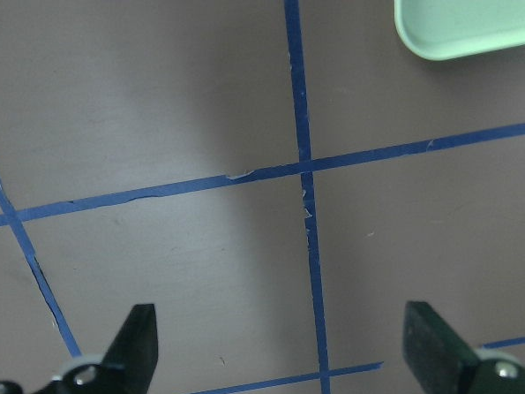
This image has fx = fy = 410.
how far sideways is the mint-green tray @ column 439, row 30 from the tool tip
Right: 12 centimetres.

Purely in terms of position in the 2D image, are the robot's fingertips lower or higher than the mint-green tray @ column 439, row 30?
Lower.

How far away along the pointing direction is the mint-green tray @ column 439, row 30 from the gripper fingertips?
16 centimetres.

